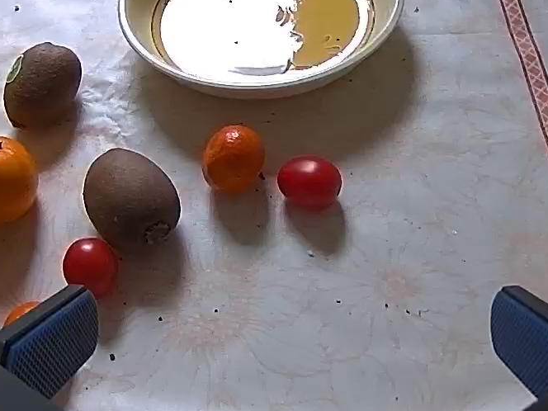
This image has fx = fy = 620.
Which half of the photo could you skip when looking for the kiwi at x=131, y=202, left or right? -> Right.
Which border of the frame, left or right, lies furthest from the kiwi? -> Right.
